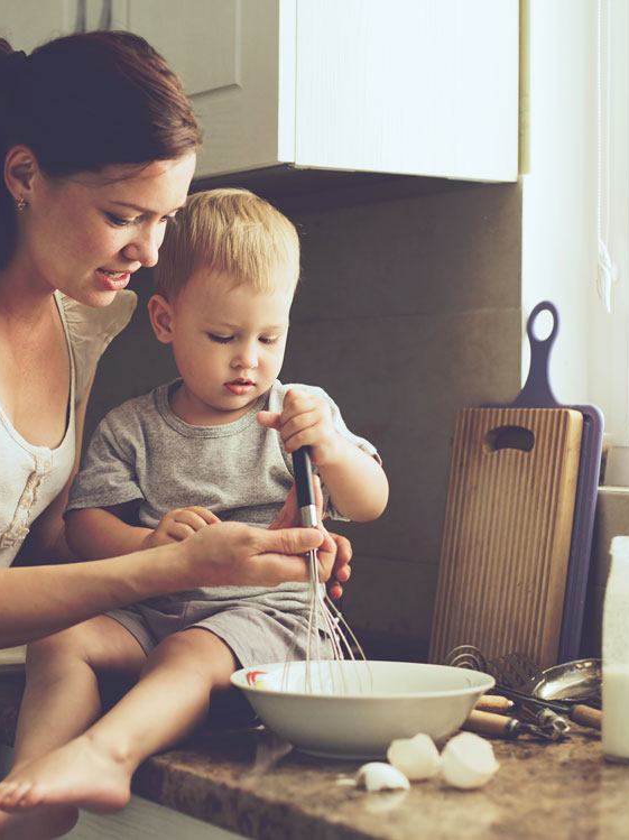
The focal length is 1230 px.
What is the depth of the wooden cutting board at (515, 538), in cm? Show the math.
Edge pixels: (522, 407), (492, 662)
True span ≈ 29.1 cm
Span in pixels = √((522 - 492)² + (662 - 407)²) = 257 px
Depth = focal length · true span / span in pixels = 1230 · 29.1 / 257 = 139.3 cm
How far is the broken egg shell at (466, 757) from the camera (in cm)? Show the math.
Edge pixels: (441, 766), (499, 766)
True span ≈ 4.3 cm
Span in pixels = 499 - 441 = 58 px
Depth = focal length · true span / span in pixels = 1230 · 4.3 / 58 = 91.2 cm
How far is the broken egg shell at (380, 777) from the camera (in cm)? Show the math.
Edge pixels: (356, 780), (409, 780)
True span ≈ 3.9 cm
Span in pixels = 409 - 356 = 53 px
Depth = focal length · true span / span in pixels = 1230 · 3.9 / 53 = 90.5 cm
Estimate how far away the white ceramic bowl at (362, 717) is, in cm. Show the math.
Edge pixels: (231, 684), (495, 684)
True span ≈ 20.8 cm
Span in pixels = 495 - 231 = 264 px
Depth = focal length · true span / span in pixels = 1230 · 20.8 / 264 = 96.9 cm
